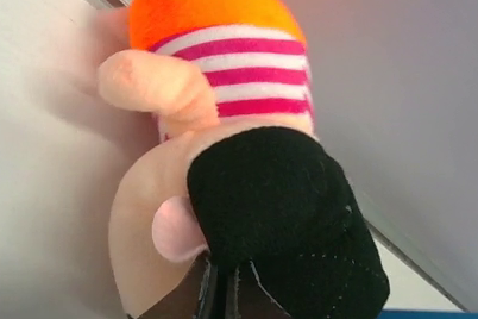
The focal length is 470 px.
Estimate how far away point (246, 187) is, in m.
0.143
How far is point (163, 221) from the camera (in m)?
0.144
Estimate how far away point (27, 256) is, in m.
0.176
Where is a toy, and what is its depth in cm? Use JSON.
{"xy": [239, 183], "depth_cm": 14.3}
